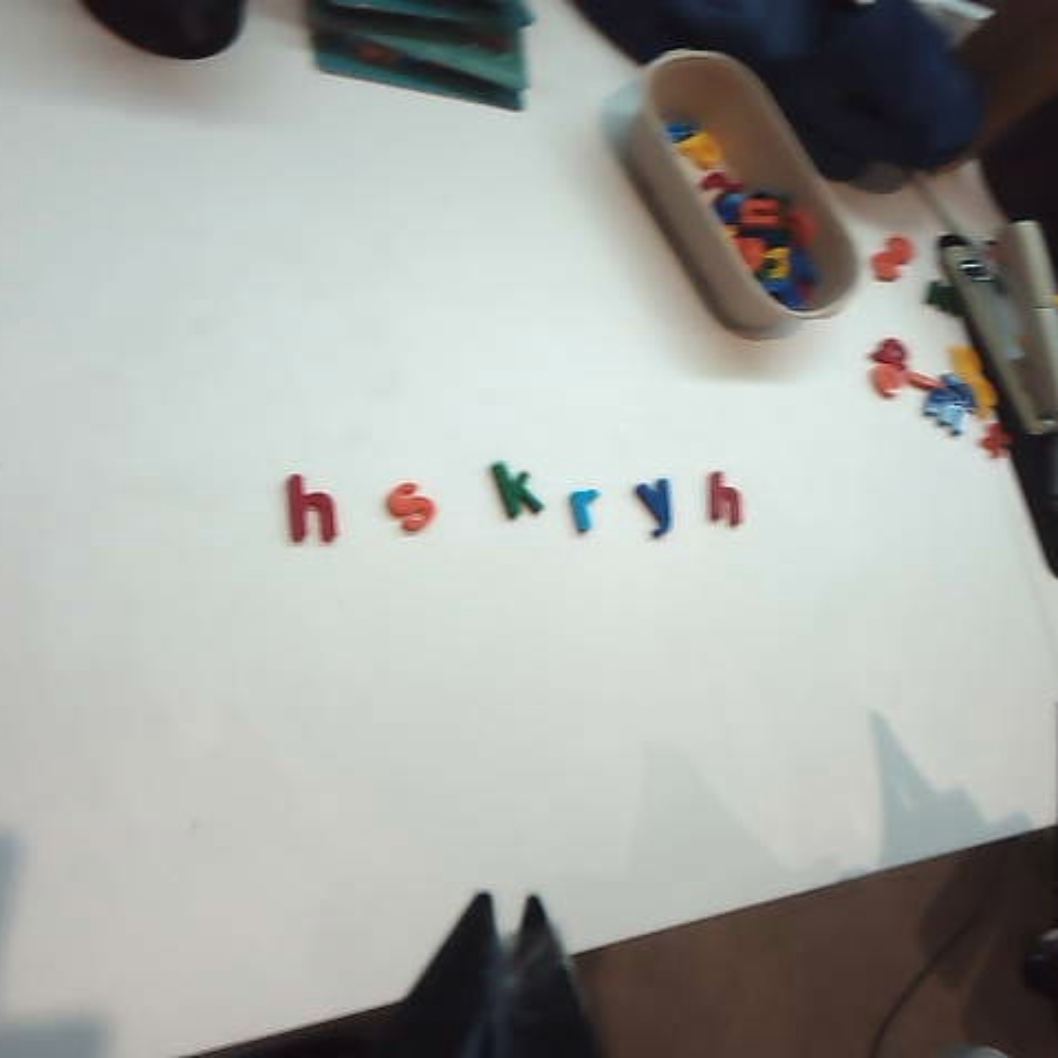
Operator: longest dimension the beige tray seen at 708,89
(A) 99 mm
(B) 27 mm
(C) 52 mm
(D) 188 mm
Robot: (D) 188 mm
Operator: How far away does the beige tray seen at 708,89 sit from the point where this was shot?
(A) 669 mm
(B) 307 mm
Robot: (A) 669 mm
